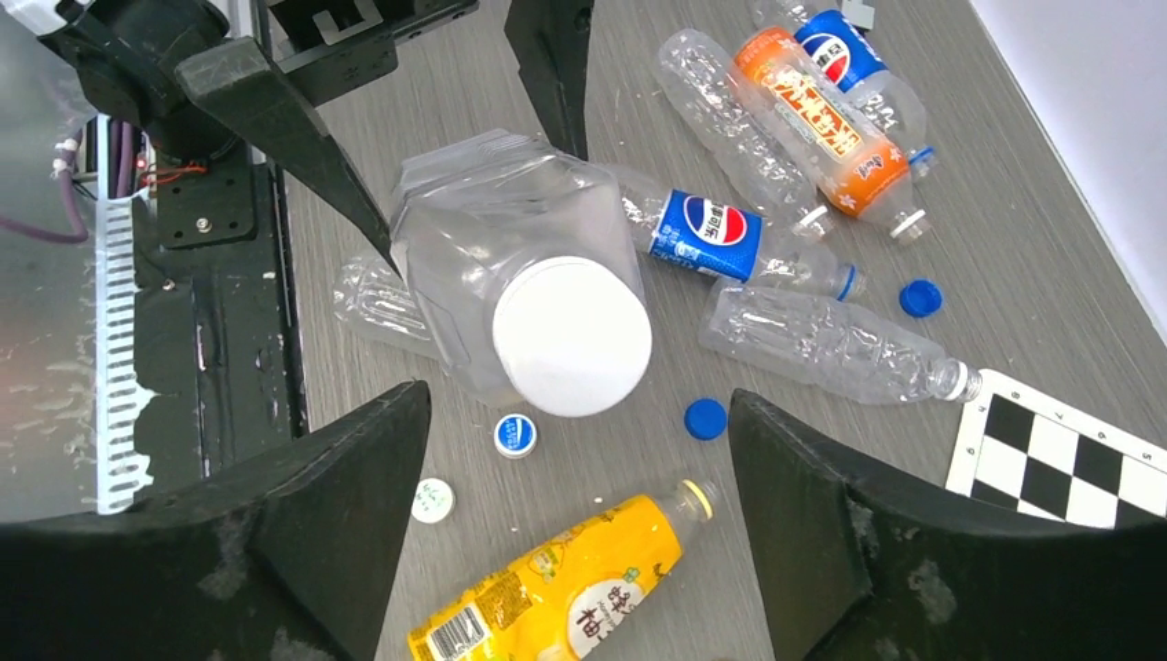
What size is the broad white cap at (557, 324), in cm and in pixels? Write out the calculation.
True size ≈ 4.2 cm
Edge pixels: (513, 280), (627, 394)
Size in pixels = √((627 − 513)² + (394 − 280)²) = 161 px
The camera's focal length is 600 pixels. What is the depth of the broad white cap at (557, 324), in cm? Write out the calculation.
Depth = focal length × true size ÷ size in pixels = 600 × 4.2 ÷ 161 = 15.7 cm
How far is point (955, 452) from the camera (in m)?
0.46
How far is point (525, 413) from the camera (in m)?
0.44
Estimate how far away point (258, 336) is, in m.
0.44
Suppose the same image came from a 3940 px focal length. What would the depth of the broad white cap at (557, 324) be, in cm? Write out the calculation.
Depth = focal length × true size ÷ size in pixels = 3940 × 4.2 ÷ 161 = 102.8 cm
